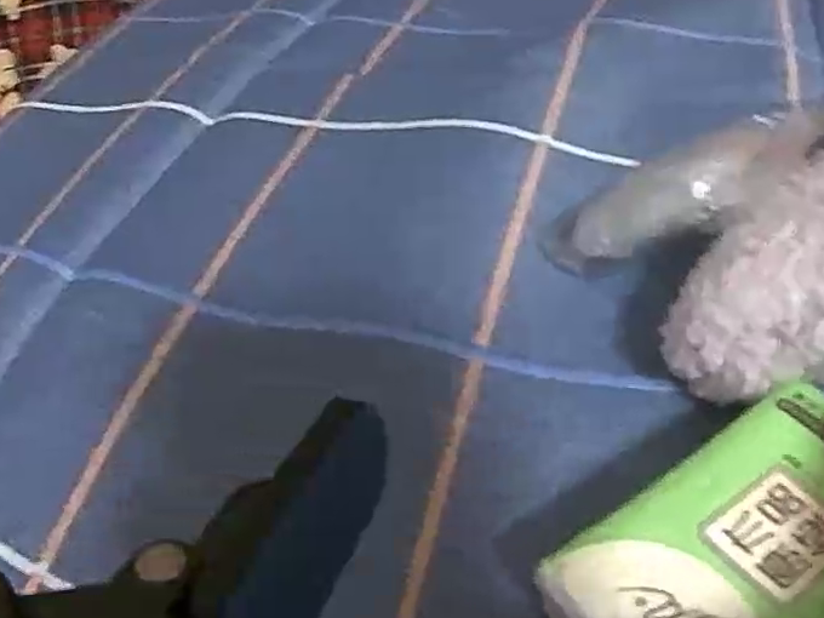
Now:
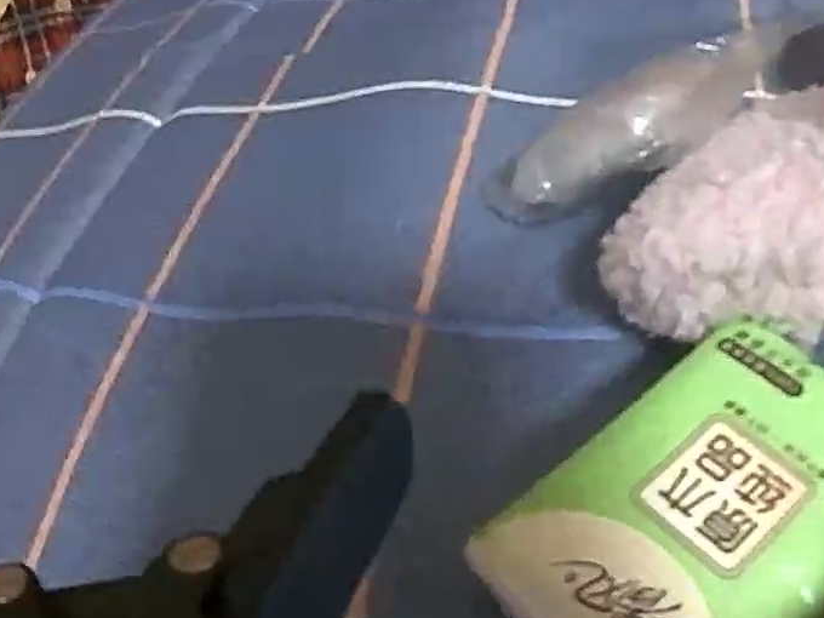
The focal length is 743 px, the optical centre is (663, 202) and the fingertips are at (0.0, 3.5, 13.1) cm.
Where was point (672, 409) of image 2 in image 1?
[736, 458]
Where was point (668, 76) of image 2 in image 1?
[728, 145]
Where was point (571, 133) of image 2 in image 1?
[633, 193]
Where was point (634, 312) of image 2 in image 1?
[699, 373]
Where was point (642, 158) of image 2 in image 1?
[701, 220]
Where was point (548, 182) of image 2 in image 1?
[607, 237]
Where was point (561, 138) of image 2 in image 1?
[623, 197]
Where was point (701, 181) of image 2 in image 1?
[757, 240]
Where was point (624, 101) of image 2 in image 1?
[685, 165]
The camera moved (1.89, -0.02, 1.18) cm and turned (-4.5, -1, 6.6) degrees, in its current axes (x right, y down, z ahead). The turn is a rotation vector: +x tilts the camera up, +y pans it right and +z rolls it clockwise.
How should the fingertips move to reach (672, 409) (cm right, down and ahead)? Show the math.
Match in image 1: (736, 458)
Lens distortion: small
Corrected for the turn = (736, 458) rotated by (4.5, 1, -6.6) degrees = (772, 384)
Parallax in x = 772 − 672 = 100 px
Pixels from centre = 772 − 663 = 109 px
Depth = (focal length × move right − pixels from centre × move ahead) / parallax = (743 × 1.89 − 109 × 1.18) / 100 = (1404.27 − 128.62) / 100 = 1275.65 / 100 = 12.8 cm
Right of the camera = (x − centre x) × depth / focal length = (672 − 663) × 12.8 / 743 = 0.2 cm
Down from the camera = (y − centre y) × depth / focal length = (409 − 202) × 12.8 / 743 = 3.6 cm
Offset = (right, down, depth) − fingertips = (0.2, 3.6, 12.8) − (0.0, 3.5, 13.1) = (0.2, 0.1, -0.3) cm
Would closing now pinch that exact spot? yes
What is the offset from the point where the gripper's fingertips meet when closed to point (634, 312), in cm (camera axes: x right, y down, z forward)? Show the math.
Match in image 1: (699, 373)
Lens distortion: small
Corrected for the turn = (699, 373) rotated by (4.5, 1, -6.6) degrees = (727, 307)
Parallax in x = 727 − 634 = 93 px
Pixels from centre = 727 − 663 = 64 px
Depth = (focal length × move right − pixels from centre × move ahead) / parallax = (743 × 1.89 − 64 × 1.18) / 93 = (1404.27 − 75.52) / 93 = 1328.75 / 93 = 14.3 cm
Right of the camera = (x − centre x) × depth / focal length = (634 − 663) × 14.3 / 743 = -0.6 cm
Down from the camera = (y − centre y) × depth / focal length = (312 − 202) × 14.3 / 743 = 2.1 cm
Offset = (right, down, depth) − fingertips = (-0.6, 2.1, 14.3) − (0.0, 3.5, 13.1) = (-0.6, -1.4, 1.2) cm
Would closing now pinch that exact spot? maybe
